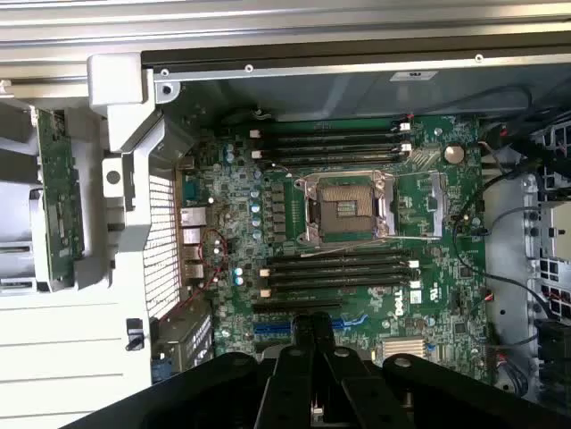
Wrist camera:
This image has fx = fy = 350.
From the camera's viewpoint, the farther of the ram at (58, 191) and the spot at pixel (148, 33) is the spot at pixel (148, 33).
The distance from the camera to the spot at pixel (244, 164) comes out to 14 in.
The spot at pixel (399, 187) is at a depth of 14 in.
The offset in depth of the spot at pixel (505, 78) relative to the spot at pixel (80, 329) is -5 in.
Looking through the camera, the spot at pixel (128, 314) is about 8 in away.
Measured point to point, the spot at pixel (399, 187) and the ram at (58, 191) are 13 in apart.
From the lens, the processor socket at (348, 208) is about 14 in away.
